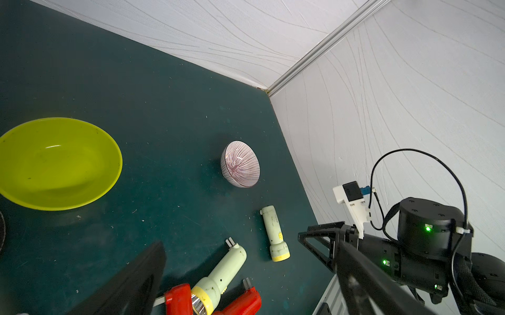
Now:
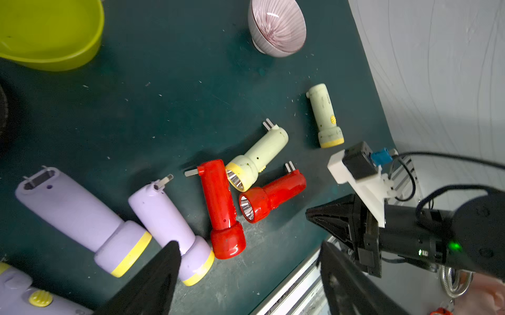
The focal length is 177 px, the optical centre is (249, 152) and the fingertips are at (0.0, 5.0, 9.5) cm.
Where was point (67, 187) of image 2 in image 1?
out of view
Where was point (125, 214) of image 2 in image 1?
out of view
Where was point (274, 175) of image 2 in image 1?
[233, 293]
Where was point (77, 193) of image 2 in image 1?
out of view
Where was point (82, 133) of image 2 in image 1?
[60, 264]
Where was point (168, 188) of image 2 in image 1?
out of view
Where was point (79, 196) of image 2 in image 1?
out of view
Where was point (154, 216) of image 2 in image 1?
out of view
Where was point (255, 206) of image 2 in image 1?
out of view
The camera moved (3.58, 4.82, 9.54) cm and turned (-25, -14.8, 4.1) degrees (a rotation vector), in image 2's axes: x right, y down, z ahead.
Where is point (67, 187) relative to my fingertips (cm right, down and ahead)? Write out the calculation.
Match in image 1: out of view, so can't triangulate
Estimated depth ≈ 17.1 cm
Right of the camera = (x - centre x) × depth / focal length = (67 - 249) × 17.1 / 177 = -17.6 cm
Down from the camera = (y - centre y) × depth / focal length = (187 - 152) × 17.1 / 177 = 3.4 cm
Offset = (right, down, depth) - fingertips = (-17.6, 3.4, 17.1) - (0.0, 5.0, 9.5) = (-17.6, -1.6, 7.6) cm
Between the fingers? no
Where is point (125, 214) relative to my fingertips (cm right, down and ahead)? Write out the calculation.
Match in image 1: out of view, so can't triangulate
Estimated depth ≈ 21.4 cm
Right of the camera ≈ -15.0 cm
Down from the camera ≈ 7.1 cm
Offset = (right, down, depth) - fingertips = (-15.0, 7.1, 21.4) - (0.0, 5.0, 9.5) = (-15.0, 2.1, 11.9) cm
Between the fingers? no
